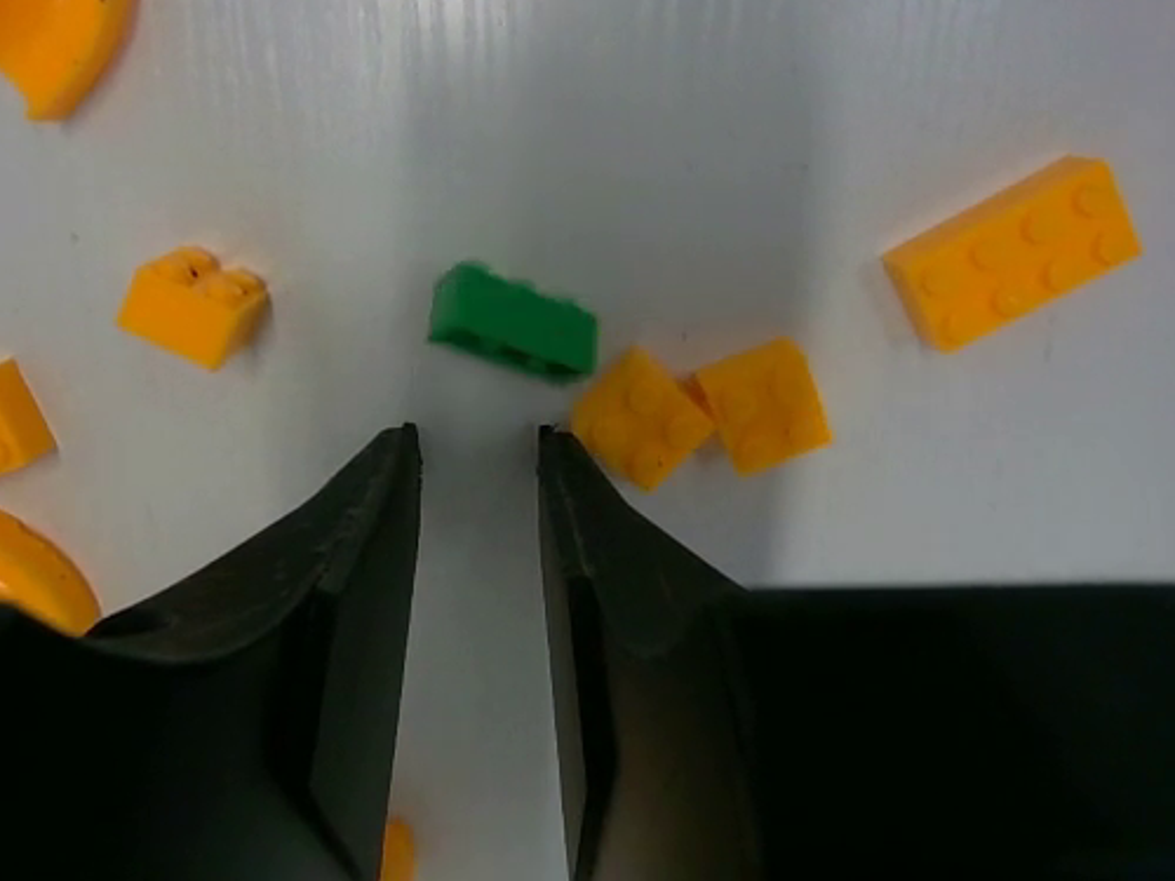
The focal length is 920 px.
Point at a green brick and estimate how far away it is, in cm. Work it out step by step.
Pixel: (494, 318)
Edges: (434, 296), (595, 349)
Size in pixels = √((595 − 434)² + (349 − 296)²) = 169 px
Real size ≈ 2.6 cm
Depth = focal length × real size ÷ size in pixels = 920 × 2.6 ÷ 169 = 14.2 cm
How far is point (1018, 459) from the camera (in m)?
0.150
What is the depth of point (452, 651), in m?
0.161
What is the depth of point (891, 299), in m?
0.144
